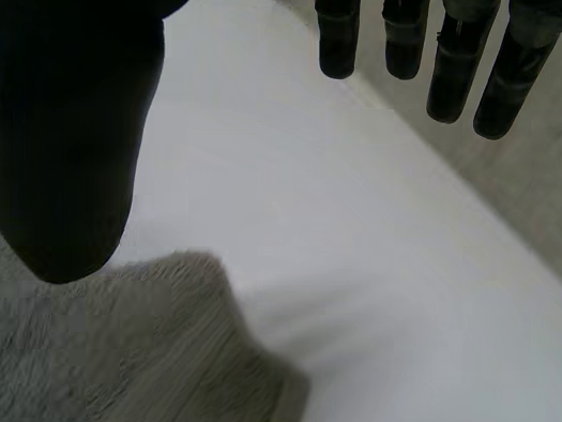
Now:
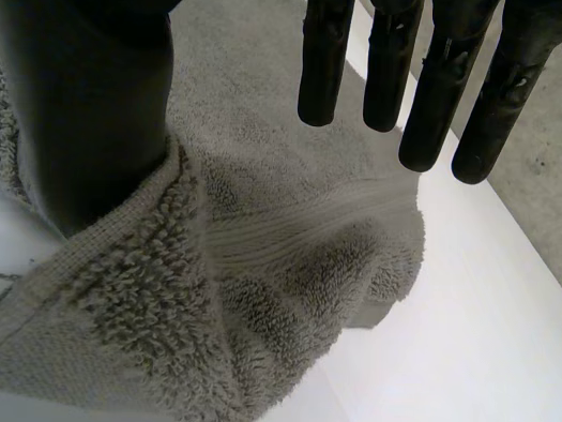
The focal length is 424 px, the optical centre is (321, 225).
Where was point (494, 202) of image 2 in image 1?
[534, 272]
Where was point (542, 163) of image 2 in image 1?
out of view
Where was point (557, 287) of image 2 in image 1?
out of view
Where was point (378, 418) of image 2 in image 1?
out of view
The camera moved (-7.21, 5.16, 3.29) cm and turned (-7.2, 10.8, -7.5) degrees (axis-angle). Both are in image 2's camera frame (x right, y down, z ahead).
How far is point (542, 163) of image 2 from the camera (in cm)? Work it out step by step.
Same point in image 1: out of view, so can't triangulate
Depth by eye ≈ 61.7 cm
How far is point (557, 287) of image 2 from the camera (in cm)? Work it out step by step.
Same point in image 1: out of view, so can't triangulate
Depth by eye ≈ 60.2 cm
